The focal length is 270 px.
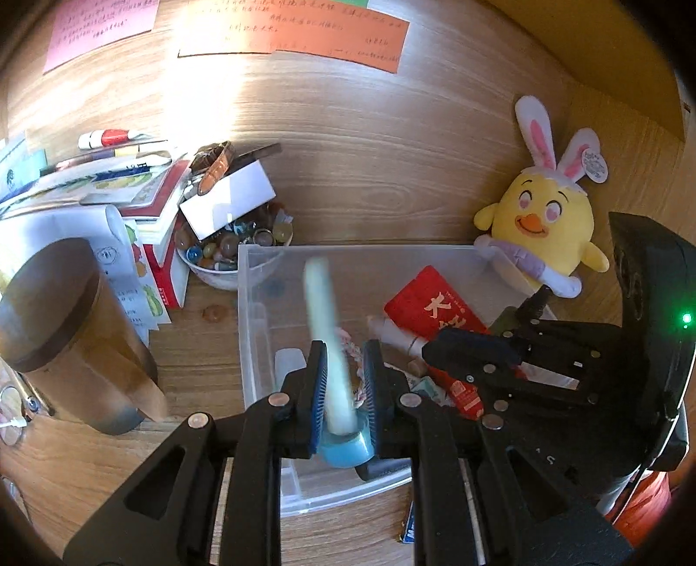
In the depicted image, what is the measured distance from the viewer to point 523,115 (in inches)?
9.75

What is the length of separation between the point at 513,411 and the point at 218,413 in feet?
0.599

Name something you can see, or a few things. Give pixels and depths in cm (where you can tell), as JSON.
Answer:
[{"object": "blue cap", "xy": [346, 450]}, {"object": "yellow plush chick", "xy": [539, 230], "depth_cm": 26.5}, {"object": "lidded jar", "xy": [65, 327]}, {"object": "clear plastic bin", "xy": [348, 248]}, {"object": "pale green tube", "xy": [324, 313], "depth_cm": 13.2}]

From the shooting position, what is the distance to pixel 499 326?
0.701 feet

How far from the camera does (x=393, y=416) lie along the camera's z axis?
75mm

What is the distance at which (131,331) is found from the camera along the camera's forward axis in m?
0.132

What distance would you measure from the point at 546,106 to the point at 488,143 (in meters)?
0.136

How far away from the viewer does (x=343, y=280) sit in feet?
0.727

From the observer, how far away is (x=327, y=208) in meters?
0.299

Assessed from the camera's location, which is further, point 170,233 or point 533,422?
point 170,233

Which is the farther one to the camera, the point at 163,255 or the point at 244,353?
the point at 163,255

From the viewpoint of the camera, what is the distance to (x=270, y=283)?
0.206 m

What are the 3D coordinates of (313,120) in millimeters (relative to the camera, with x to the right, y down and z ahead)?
(-34, -157, 225)

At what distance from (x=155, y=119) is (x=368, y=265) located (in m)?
0.244

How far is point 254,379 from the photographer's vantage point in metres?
0.111

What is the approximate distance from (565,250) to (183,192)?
408 millimetres

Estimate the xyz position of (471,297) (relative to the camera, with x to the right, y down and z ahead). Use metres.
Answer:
(0.145, 0.018, 0.293)

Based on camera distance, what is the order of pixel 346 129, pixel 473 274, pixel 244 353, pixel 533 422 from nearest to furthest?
pixel 533 422 → pixel 244 353 → pixel 346 129 → pixel 473 274
